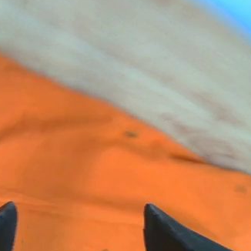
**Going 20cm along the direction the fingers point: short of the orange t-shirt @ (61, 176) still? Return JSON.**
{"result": false}

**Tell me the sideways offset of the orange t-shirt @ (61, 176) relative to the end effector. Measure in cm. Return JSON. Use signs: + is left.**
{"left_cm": 2.1}

